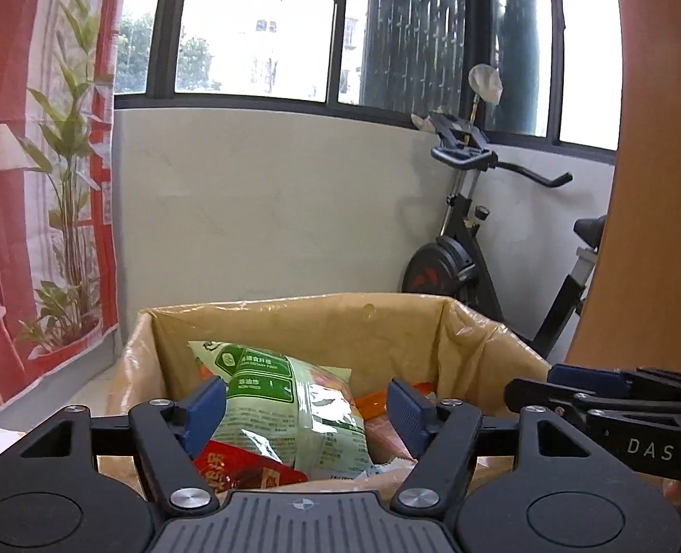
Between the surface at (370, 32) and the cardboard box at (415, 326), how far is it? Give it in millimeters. My estimate is 1691mm.
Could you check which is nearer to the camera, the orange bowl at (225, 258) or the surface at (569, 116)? I don't see an orange bowl.
